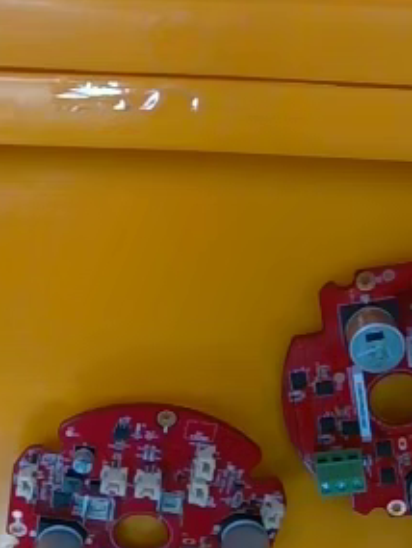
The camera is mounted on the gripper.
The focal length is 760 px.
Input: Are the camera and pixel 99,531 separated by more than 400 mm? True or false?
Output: False.
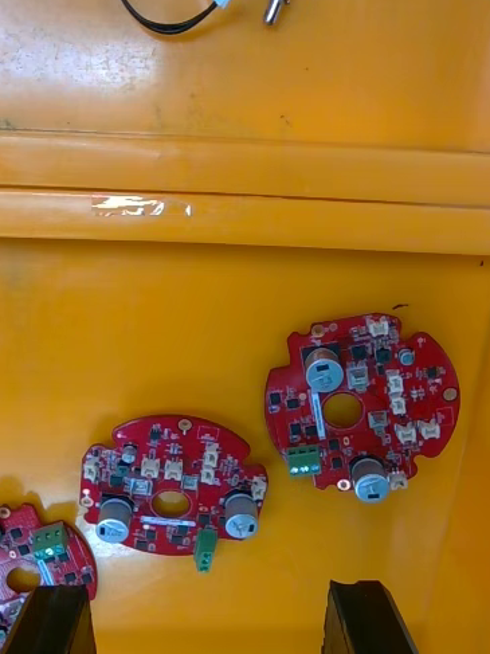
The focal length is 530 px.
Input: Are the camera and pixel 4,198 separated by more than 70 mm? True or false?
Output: True.
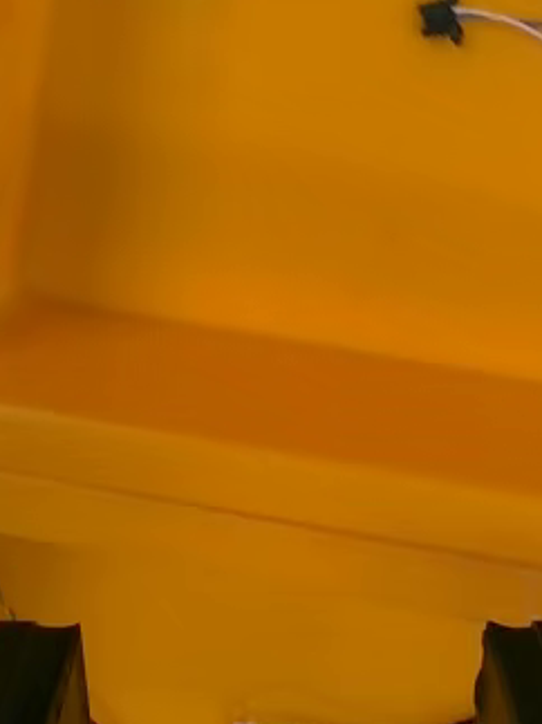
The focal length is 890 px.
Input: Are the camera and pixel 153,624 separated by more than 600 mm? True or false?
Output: False.
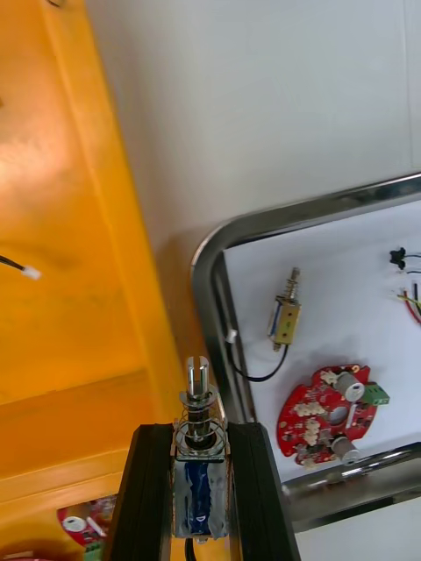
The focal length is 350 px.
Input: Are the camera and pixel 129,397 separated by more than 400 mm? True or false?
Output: False.
